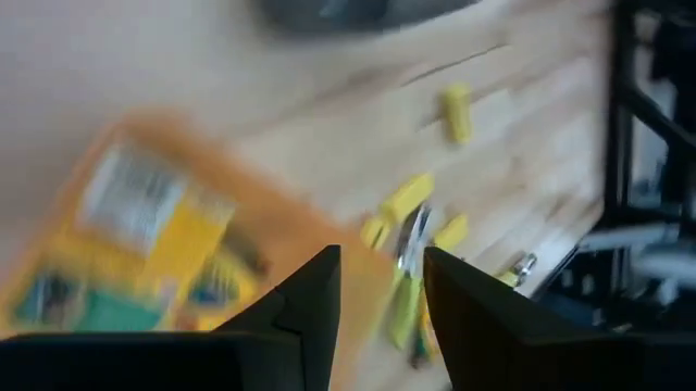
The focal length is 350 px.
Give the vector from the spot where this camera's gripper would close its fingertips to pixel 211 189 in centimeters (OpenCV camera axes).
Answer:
(-9.8, -2.6, 11.1)

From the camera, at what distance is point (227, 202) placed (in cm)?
22.4

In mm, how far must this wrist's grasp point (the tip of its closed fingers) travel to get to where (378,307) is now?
221

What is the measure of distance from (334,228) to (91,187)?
0.538 feet

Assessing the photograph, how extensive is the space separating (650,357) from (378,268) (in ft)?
0.93

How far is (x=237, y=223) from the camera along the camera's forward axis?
0.24 metres

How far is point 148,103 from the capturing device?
0.634 feet

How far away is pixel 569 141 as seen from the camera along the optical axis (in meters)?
0.51

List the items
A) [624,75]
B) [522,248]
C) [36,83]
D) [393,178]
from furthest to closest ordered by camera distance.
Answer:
[624,75]
[522,248]
[393,178]
[36,83]

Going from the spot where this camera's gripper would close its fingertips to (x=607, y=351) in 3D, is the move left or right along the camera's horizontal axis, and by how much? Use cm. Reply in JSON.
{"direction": "right", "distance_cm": 1.9}

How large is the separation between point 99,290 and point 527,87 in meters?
0.46

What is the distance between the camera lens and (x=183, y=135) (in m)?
0.21

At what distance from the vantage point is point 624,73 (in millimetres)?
538

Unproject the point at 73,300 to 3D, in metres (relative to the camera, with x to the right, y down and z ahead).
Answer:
(-0.137, 0.050, 0.173)

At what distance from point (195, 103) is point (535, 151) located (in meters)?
0.42

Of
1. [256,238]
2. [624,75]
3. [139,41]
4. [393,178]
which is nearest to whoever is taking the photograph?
[139,41]

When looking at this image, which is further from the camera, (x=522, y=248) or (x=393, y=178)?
(x=522, y=248)

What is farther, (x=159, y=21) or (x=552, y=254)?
(x=552, y=254)

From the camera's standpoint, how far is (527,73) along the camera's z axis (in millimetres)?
417

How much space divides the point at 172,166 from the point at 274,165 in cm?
7.0

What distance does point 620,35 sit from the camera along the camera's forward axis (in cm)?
52.3

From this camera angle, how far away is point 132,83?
187mm

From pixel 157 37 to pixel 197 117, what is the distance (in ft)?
0.15

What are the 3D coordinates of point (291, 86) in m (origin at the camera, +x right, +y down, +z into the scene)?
(-0.040, -0.078, 0.242)

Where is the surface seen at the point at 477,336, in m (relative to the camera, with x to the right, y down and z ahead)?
(0.026, 0.028, 0.071)

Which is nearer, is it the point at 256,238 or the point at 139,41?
the point at 139,41

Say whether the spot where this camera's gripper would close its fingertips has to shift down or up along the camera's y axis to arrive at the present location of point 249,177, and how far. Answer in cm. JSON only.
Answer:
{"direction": "up", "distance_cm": 3.4}
